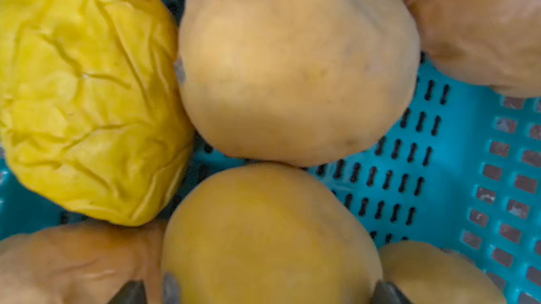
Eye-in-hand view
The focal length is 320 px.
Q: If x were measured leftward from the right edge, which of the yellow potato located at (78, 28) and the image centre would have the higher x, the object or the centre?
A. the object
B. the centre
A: A
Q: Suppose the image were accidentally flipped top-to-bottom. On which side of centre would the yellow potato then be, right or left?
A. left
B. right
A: A
